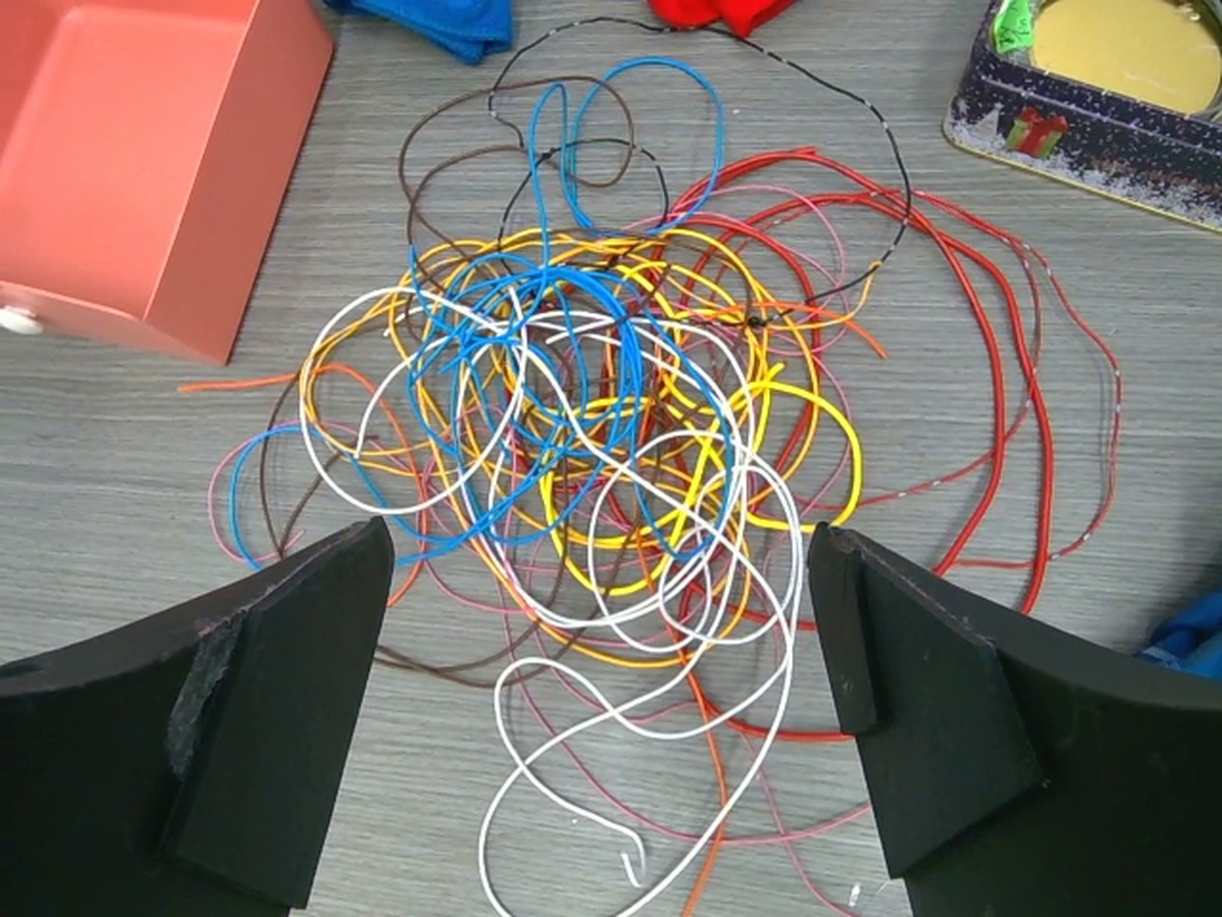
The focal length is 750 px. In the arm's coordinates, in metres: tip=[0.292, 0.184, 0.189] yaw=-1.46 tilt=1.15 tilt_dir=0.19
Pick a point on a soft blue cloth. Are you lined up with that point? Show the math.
Soft blue cloth: pixel (472, 29)
Where the gripper would land if lowered straight down: (672, 603)
Error right in the picture: about -0.091 m
Error up in the picture: about 0.276 m
Picture right, in the arm's axes = (cos(yaw), sin(yaw)) = (cos(-1.46), sin(-1.46)) = (0.111, -0.994)
Picture up, in the arm's axes = (-sin(yaw), cos(yaw)) = (0.994, 0.111)
Move = error right * picture right + error up * picture up = -0.091 * (0.111, -0.994) + 0.276 * (0.994, 0.111) = (0.264, 0.121) m
New position = tip + move = (0.292, 0.184) + (0.264, 0.121) = (0.556, 0.305) m
Length of the move = sqrt(0.264^2 + 0.121^2) = 0.290 m
Lined up (within 0.02 m)? 0.290 >= 0.02, so no
